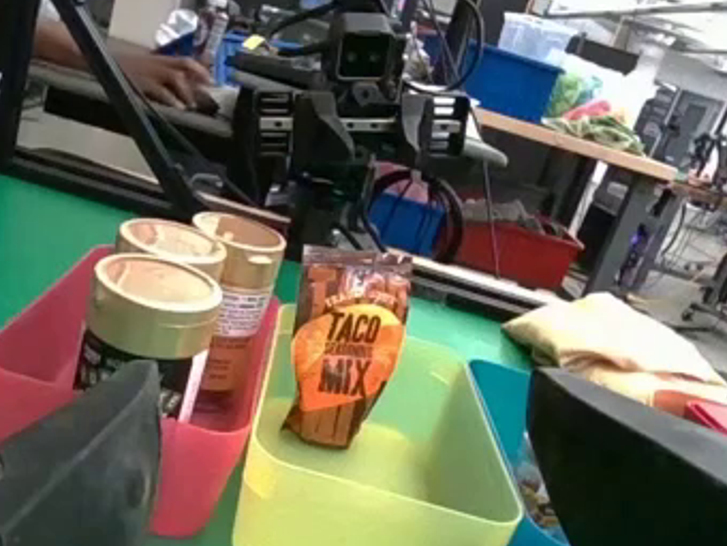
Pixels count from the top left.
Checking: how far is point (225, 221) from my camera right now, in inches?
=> 17.4 inches
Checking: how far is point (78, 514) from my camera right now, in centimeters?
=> 7.3 centimeters
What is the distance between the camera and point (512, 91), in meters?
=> 2.347 meters
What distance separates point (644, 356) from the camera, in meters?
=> 0.624 meters
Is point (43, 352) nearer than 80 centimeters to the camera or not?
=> yes
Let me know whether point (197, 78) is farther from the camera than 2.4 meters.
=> no
